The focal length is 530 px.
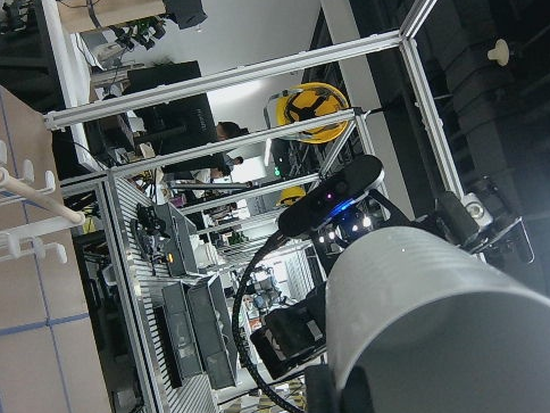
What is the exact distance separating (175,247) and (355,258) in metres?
2.221

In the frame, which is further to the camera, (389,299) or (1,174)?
(1,174)

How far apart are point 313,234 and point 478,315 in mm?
178

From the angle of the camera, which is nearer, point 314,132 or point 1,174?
point 1,174

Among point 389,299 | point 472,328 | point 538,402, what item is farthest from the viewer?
point 472,328

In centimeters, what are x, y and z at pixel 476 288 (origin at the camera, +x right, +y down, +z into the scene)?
(5.3, 2.2, 13.8)

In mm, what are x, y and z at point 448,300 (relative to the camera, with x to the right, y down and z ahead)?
(74, 40, 222)

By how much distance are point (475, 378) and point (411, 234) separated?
2.37 inches

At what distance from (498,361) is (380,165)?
0.185 metres

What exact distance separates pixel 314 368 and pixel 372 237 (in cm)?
7.6

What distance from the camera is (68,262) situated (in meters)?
1.175

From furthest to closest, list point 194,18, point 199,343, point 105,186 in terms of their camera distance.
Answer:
point 194,18, point 199,343, point 105,186

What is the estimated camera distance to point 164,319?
6.335ft

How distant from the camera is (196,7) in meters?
2.169

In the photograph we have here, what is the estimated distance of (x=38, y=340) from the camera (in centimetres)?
92.1

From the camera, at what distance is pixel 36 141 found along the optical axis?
116.2 cm

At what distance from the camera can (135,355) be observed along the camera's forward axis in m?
1.729

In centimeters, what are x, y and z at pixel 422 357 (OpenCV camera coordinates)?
(6.3, 6.5, 22.3)

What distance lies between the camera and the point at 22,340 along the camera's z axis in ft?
2.834

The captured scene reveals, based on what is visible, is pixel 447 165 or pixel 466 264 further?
pixel 447 165

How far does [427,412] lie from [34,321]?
2.867 feet

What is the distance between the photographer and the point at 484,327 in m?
0.201

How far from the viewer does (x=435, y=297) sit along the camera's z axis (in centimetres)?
13.8
